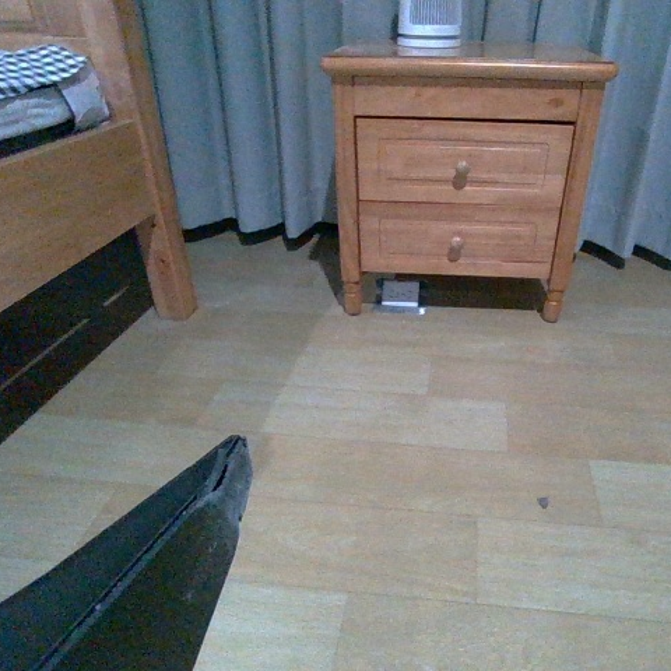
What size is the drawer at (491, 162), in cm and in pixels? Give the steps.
Physical size ≈ 36.2 cm
Endpoints: (358, 158), (566, 165)
Apparent size = √((566 − 358)² + (165 − 158)²) = 208 px
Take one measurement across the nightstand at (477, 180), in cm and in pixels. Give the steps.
Physical size ≈ 43.9 cm
Endpoints: (337, 175), (586, 184)
Apparent size = √((586 − 337)² + (184 − 175)²) = 249 px
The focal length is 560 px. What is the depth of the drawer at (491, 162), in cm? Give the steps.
Distance = focal length × physical size ÷ apparent size = 560 × 36.2 ÷ 208 = 97.5 cm
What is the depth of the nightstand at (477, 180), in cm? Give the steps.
Distance = focal length × physical size ÷ apparent size = 560 × 43.9 ÷ 249 = 98.7 cm
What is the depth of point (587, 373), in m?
1.021
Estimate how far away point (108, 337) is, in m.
1.096
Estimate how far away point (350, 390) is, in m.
0.966
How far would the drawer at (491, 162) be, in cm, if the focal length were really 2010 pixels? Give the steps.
Distance = focal length × physical size ÷ apparent size = 2010 × 36.2 ÷ 208 = 349.8 cm
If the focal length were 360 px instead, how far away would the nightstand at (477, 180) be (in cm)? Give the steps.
Distance = focal length × physical size ÷ apparent size = 360 × 43.9 ÷ 249 = 63.5 cm
